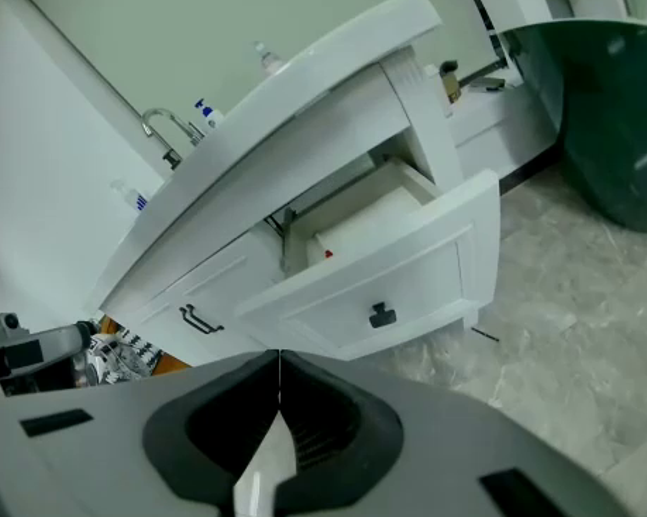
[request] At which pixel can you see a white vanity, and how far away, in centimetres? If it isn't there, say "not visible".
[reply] (261,130), 20.7cm
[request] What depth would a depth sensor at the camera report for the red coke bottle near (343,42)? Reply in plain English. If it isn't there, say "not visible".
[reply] not visible
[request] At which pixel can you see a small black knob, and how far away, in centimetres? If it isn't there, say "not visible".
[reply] (382,313), 24.7cm
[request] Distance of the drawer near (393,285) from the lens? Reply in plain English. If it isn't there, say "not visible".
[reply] Roughly 22.3cm from the viewpoint.
